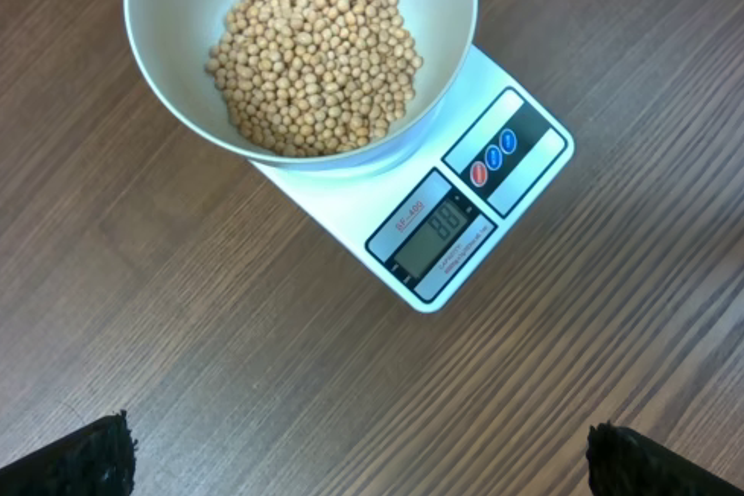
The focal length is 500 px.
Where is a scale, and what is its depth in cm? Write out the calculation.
Position in the image: (422, 210)
Edges: (342, 242), (500, 67)
Size in pixels = √((500 - 342)² + (242 - 67)²) = 236 px
Actual size ≈ 15.1 cm
Depth = focal length × actual size / size in pixels = 500 × 15.1 / 236 = 32.0 cm
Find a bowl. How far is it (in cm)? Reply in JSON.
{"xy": [175, 25], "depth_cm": 26.1}
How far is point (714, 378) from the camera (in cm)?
31.6
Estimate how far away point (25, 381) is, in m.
0.31
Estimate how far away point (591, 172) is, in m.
0.33
